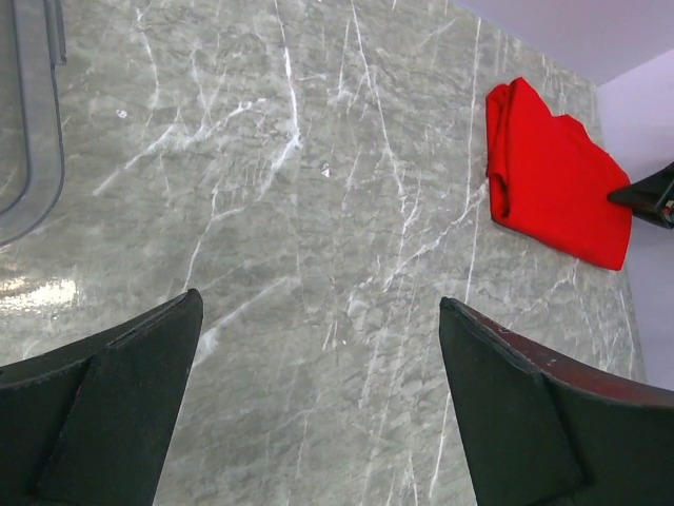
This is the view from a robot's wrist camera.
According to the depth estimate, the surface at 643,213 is 61.5 centimetres from the camera.
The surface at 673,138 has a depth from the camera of 68.3 centimetres.
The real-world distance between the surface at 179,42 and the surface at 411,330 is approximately 33.4 centimetres.
